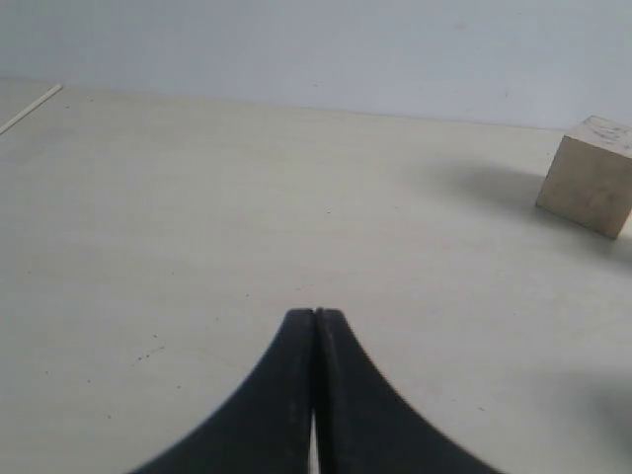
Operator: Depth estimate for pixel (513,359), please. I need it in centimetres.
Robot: About 33.0 centimetres
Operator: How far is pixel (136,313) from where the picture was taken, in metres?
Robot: About 0.352 metres
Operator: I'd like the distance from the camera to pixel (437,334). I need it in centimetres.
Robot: About 34.8 centimetres
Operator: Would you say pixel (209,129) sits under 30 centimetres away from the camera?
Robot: No
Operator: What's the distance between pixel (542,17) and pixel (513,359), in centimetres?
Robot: About 44.9 centimetres
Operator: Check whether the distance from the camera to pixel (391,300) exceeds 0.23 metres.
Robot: Yes
